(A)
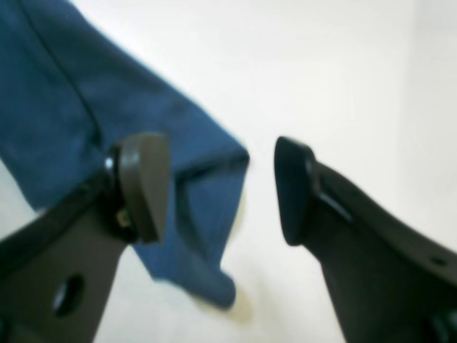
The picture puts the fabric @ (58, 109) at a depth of 21 cm.
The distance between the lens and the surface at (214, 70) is 23 cm.
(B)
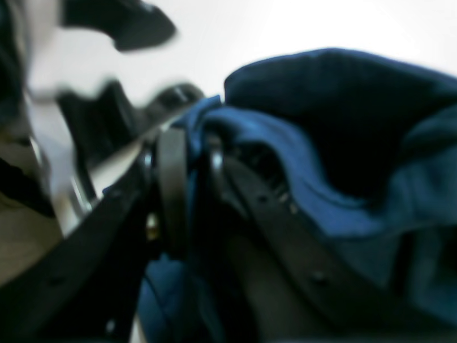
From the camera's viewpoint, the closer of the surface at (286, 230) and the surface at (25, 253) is the surface at (286, 230).
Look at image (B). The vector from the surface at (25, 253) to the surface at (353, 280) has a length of 129 cm.
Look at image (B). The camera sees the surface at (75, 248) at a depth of 6 cm.
